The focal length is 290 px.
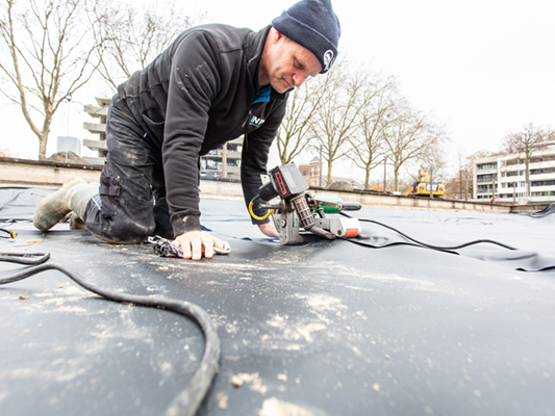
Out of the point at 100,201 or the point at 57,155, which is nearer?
the point at 100,201

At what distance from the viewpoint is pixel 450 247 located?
1.46 m

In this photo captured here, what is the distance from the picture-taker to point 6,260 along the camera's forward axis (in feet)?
2.52

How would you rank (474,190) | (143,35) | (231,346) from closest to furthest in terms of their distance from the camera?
1. (231,346)
2. (143,35)
3. (474,190)

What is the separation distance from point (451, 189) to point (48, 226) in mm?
46077

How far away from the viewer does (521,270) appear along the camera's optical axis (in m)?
1.06

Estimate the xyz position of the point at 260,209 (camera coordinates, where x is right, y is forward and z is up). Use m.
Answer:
(-0.11, 1.74, -0.01)

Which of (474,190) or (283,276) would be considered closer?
(283,276)

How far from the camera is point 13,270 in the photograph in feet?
2.53

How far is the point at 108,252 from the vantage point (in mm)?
1224

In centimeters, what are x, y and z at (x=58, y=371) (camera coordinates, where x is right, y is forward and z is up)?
(-26, 33, -20)

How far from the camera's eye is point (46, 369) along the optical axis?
33cm

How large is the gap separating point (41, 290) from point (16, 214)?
3.36 metres

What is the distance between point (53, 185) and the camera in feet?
17.9

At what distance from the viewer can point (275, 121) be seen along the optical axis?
69.3 inches

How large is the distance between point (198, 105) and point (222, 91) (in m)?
0.20

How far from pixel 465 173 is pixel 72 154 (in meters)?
37.5

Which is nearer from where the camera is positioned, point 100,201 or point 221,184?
point 100,201

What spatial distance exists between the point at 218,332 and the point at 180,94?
36.9 inches

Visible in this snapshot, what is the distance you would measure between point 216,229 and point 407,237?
1.70 meters

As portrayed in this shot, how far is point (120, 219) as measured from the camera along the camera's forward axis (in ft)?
4.87

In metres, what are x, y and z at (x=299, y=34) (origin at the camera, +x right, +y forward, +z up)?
(0.08, 1.07, 0.65)

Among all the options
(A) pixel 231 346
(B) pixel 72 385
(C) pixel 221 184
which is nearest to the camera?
(B) pixel 72 385
